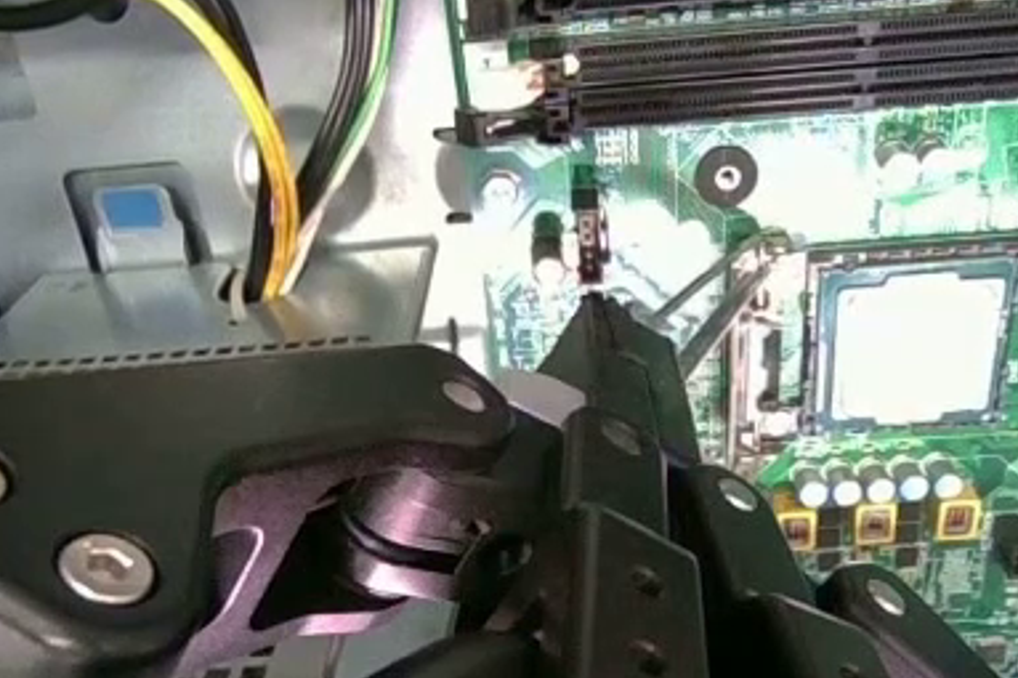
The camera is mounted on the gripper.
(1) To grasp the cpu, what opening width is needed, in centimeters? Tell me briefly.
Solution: Something like 3.8 centimetres.
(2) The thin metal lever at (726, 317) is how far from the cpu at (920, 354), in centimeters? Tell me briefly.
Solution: ~4.1 centimetres
